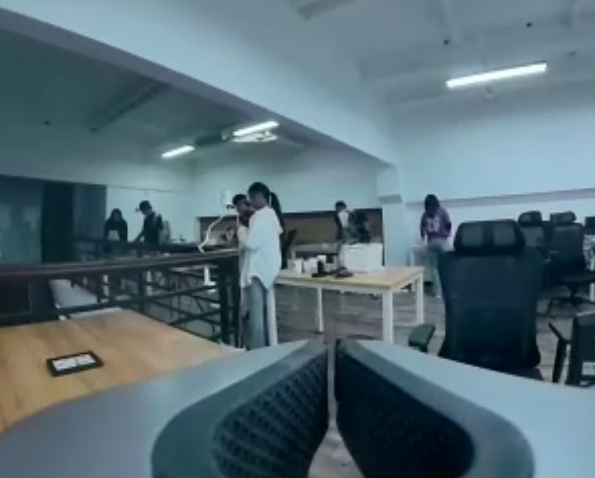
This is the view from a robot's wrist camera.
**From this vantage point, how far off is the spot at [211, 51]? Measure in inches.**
I'd estimate 79.1 in.

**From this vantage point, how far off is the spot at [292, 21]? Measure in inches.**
I'd estimate 108.8 in.

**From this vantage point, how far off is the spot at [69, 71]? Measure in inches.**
I'd estimate 153.5 in.

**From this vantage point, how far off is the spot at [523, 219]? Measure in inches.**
I'd estimate 117.5 in.

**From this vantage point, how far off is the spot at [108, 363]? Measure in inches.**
I'd estimate 36.7 in.

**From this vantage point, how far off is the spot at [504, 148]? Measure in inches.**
I'd estimate 161.7 in.

